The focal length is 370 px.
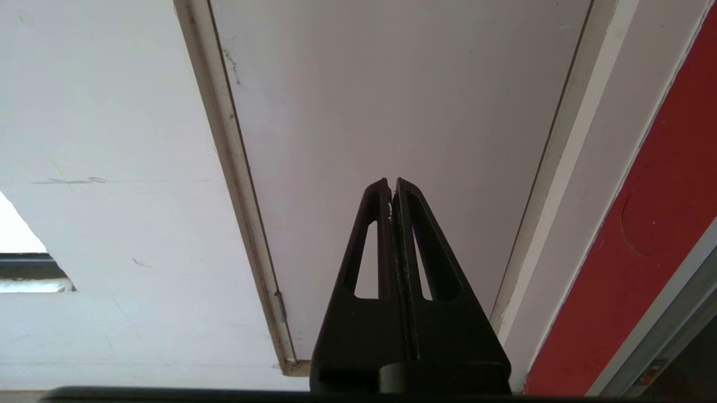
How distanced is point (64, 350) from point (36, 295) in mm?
244

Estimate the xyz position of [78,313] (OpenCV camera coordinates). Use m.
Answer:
(-0.697, 0.261, 0.888)

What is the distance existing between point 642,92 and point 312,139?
19.63 inches

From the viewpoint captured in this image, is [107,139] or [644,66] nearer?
[644,66]

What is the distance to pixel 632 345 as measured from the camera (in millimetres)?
586

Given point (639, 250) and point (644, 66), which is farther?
point (639, 250)

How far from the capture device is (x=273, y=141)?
61.6 cm

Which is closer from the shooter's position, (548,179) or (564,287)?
(548,179)

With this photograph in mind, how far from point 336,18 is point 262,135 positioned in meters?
0.220

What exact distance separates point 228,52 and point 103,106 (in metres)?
0.215

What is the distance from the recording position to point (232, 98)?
0.573 meters

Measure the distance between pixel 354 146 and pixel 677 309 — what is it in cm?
53.7

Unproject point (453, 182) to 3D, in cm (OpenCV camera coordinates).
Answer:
(17.0, -4.6, 66.2)

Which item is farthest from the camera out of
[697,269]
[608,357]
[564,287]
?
[564,287]

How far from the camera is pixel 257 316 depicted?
2.873 feet

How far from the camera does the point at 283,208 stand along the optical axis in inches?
27.73

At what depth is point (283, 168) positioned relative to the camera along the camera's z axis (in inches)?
25.53

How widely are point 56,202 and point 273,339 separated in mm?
558

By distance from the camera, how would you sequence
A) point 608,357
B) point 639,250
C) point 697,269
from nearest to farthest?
point 697,269, point 639,250, point 608,357

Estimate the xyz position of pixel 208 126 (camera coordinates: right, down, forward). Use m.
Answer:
(-0.239, -0.129, 0.568)

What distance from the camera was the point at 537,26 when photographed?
1.642ft

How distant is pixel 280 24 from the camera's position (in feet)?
1.655

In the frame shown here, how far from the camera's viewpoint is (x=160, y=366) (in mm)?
1033
